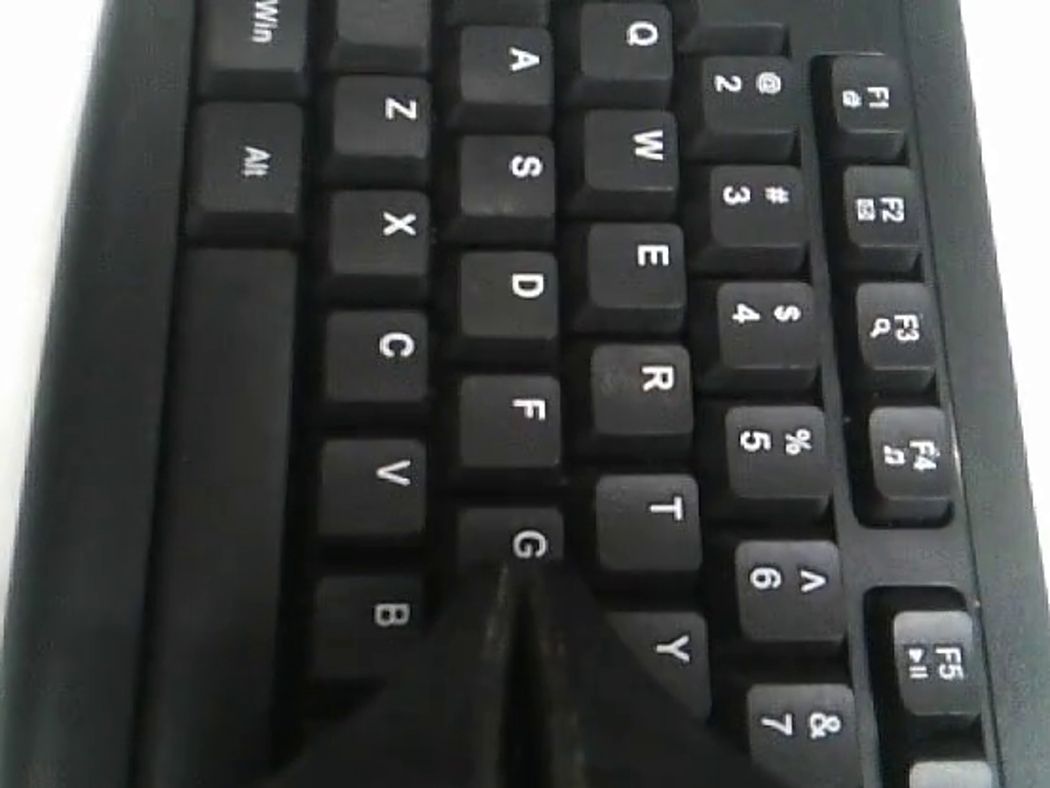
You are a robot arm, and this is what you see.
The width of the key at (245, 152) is 1.7 centimetres.
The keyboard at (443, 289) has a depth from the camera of 13.9 centimetres.
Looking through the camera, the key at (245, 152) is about 14.2 centimetres away.
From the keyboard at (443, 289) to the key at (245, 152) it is 3.6 centimetres.
